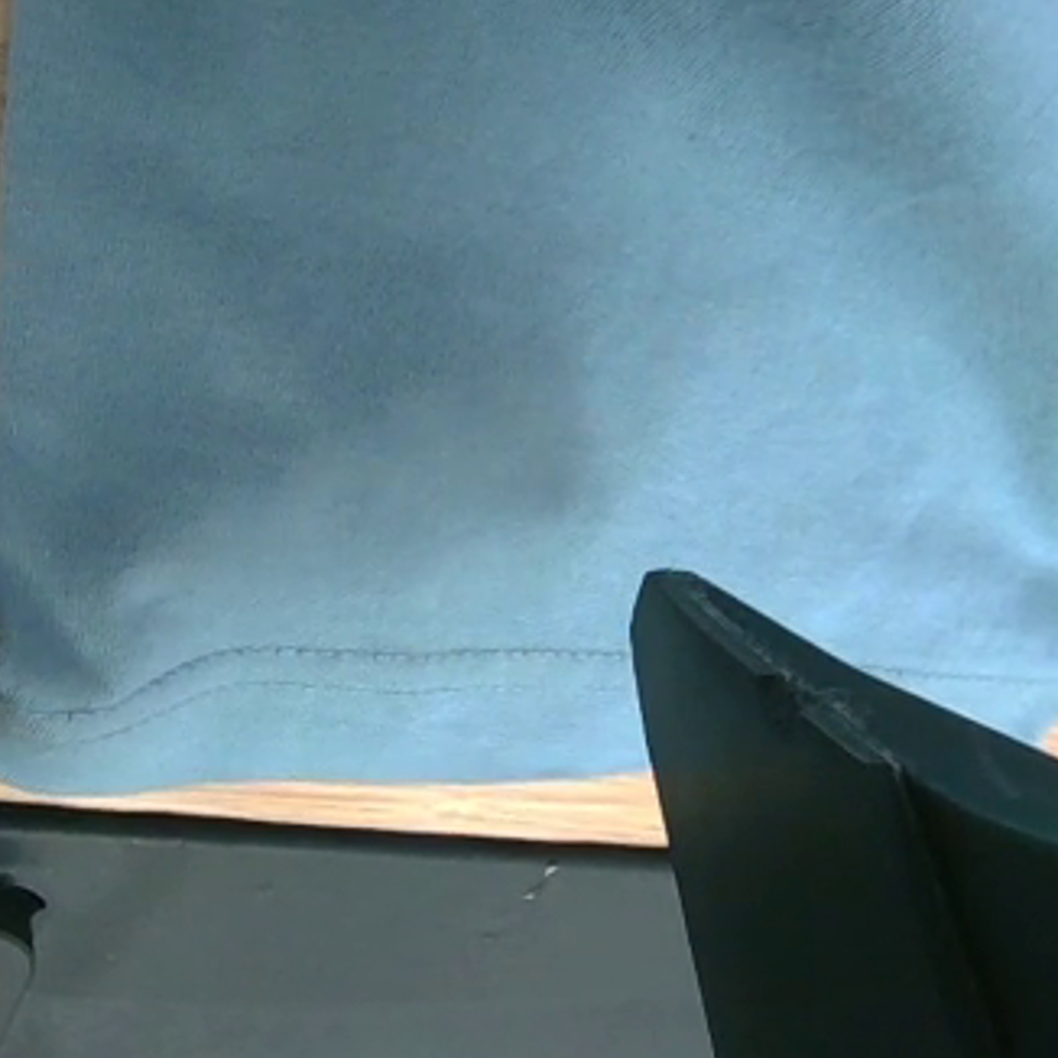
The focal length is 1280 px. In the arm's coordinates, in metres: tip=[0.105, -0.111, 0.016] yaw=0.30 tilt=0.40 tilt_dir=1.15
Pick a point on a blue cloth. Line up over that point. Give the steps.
Blue cloth: at (761, 124)
Spot straight below the gripper: (301, 550)
Offset right in the image ~ 0.053 m
Offset up in the image ~ 0.050 m
Image right, in the arm's axes = (cos(yaw), sin(yaw)) = (cos(0.30), sin(0.30)) = (0.955, 0.296)
Image up, in the arm's axes = (-sin(yaw), cos(yaw)) = (-0.296, 0.955)
Move = offset right * image right + offset up * image up = 0.053 * (0.955, 0.296) + 0.050 * (-0.296, 0.955) = (0.036, 0.063) m
Target = tip + move = (0.105, -0.111) + (0.036, 0.063) = (0.141, -0.048) m
Length of the move = sqrt(0.036**2 + 0.063**2) = 0.073 m
Lined up to begin with (within 0.02 m)? 0.073 >= 0.02, so no
